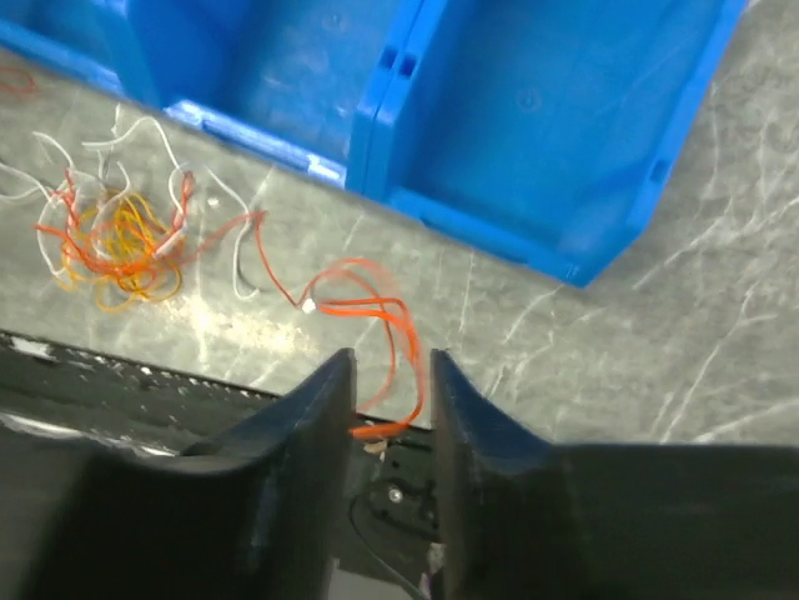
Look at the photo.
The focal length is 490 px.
the three-compartment blue bin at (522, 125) side relative to gripper (left/right): Right
fingers to the three-compartment blue bin forward along the gripper's pointing direction: 24.3 centimeters
